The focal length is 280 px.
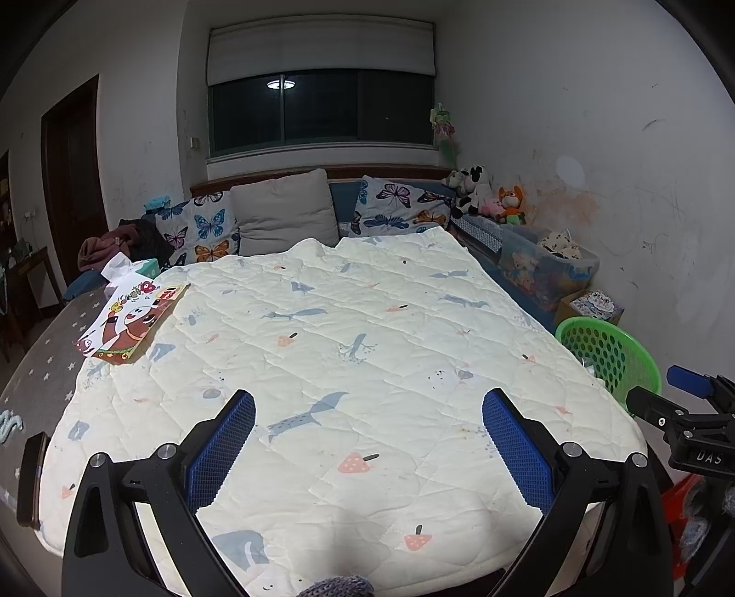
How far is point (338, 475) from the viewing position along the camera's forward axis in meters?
0.222

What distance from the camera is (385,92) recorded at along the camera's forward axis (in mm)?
1988

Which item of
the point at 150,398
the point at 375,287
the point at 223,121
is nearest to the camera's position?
the point at 150,398

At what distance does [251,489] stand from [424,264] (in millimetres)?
538

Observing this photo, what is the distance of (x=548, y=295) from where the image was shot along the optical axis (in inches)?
38.34

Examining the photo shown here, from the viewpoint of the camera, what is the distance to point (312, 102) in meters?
1.950

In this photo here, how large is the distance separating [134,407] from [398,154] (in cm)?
252.8

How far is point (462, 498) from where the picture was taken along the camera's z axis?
196 mm

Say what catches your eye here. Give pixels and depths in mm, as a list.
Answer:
- tissue pack (149,266): 557 mm
- picture book (133,321): 406 mm

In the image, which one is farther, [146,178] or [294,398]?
[146,178]

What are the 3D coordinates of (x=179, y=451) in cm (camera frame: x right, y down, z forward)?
(-5.4, 4.0, 6.2)

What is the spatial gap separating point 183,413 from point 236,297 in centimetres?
26.8

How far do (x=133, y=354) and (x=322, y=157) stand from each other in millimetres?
2248

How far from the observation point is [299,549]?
159mm

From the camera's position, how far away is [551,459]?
2.36 inches

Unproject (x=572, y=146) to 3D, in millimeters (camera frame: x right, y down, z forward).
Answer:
(964, -779, 883)

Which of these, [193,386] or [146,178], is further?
[146,178]

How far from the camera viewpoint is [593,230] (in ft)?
2.985
